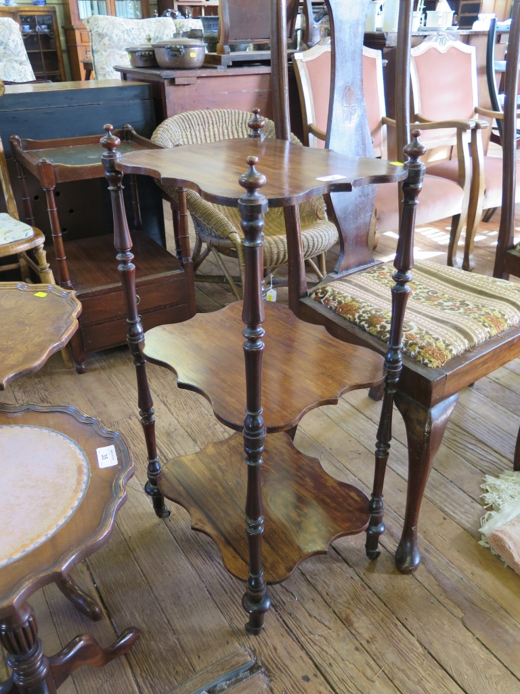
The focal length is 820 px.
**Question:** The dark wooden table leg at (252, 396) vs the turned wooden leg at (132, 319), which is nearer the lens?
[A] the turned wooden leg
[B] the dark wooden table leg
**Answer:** B

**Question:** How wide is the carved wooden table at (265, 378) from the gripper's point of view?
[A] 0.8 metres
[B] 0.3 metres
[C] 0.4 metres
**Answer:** C

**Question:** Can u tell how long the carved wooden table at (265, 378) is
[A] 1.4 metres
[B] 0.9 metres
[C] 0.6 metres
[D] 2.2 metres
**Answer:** B

